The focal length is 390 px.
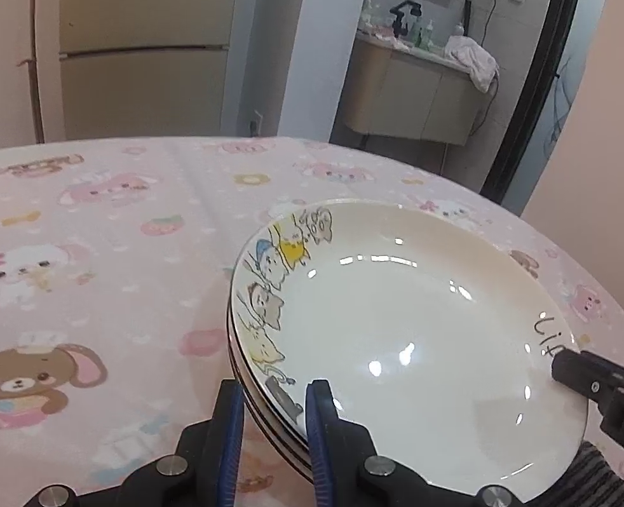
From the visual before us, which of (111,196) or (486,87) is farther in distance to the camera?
(486,87)

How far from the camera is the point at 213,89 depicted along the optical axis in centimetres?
114.3

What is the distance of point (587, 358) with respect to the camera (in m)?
0.166

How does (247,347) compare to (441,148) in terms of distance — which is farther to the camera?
(441,148)

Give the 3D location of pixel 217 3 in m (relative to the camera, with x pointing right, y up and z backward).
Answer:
(-0.255, 0.756, -0.971)

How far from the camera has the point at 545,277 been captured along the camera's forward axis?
364 millimetres

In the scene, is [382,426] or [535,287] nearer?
[382,426]

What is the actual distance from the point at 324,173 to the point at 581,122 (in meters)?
0.445

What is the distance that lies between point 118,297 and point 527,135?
2.119m

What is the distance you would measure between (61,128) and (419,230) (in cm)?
141.3

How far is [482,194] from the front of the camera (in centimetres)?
205.4

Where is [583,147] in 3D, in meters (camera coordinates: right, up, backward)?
(0.435, 0.178, -0.497)

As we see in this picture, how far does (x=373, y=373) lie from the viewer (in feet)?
0.634

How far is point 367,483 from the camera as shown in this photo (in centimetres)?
7.0

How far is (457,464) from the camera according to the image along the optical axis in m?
0.157

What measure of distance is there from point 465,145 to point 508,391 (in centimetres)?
216.4

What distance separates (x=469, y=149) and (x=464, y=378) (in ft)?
7.047

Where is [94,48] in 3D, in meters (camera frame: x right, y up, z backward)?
(-0.599, 0.612, -0.885)

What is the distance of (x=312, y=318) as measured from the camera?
205mm

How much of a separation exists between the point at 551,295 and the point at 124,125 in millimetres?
1187

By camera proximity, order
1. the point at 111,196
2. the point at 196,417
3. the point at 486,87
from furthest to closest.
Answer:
the point at 486,87 → the point at 111,196 → the point at 196,417

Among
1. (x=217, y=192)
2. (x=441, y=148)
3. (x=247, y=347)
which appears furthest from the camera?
(x=441, y=148)

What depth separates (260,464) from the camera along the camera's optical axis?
0.156 metres
